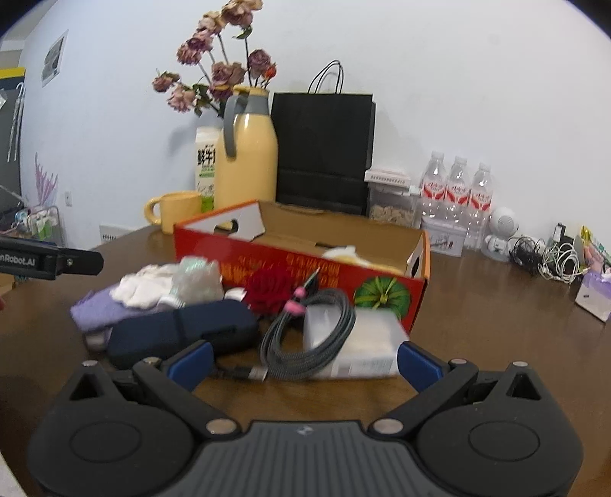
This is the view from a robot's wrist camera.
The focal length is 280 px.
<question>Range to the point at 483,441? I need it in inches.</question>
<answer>approximately 1.7in</answer>
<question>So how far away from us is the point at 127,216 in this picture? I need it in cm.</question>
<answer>approximately 103.9cm</answer>
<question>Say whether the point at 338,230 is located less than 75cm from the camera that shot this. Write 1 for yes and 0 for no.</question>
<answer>1</answer>
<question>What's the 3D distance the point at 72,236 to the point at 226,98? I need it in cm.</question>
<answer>approximately 142.4cm</answer>
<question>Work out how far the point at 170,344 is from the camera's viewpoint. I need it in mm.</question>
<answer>approximately 207mm</answer>
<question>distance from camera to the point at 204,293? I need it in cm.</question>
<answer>approximately 27.6cm</answer>
